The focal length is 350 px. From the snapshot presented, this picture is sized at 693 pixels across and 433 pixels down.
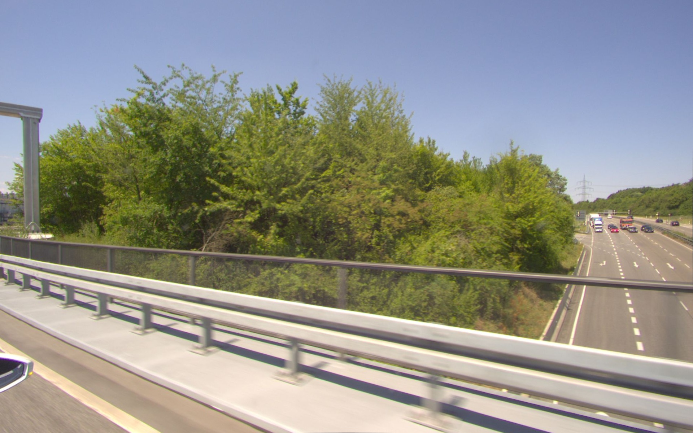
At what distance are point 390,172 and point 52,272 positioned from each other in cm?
2074

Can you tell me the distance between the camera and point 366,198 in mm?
17541

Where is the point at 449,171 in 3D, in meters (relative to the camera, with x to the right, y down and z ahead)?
(8.48, -4.06, 29.16)

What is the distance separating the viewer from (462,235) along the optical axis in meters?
23.7

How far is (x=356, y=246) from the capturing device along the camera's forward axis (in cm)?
1808

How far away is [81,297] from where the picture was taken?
6.87m

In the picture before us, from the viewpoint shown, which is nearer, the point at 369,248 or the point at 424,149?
the point at 369,248

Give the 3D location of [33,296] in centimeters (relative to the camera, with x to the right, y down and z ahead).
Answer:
(-617, 140, 698)

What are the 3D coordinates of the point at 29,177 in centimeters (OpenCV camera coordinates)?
(-1833, -254, 2042)

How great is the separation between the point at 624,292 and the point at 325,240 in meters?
31.0

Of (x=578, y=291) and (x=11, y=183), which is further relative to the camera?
(x=578, y=291)

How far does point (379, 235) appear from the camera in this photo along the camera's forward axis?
2006 cm

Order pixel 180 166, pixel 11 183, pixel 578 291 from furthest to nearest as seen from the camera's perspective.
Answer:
pixel 578 291, pixel 11 183, pixel 180 166

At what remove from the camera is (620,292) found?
34.5 meters

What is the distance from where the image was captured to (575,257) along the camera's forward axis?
50.6 m

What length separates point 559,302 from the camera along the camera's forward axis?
27.0 meters

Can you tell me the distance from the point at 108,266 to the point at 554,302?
29.3 metres

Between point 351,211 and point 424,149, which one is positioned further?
point 424,149

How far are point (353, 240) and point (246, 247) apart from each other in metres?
5.54

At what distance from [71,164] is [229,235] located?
1486 centimetres

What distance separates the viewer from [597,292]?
34583 mm

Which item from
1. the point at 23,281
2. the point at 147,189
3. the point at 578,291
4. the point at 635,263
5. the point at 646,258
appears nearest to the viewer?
the point at 23,281

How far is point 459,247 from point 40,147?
25452 millimetres
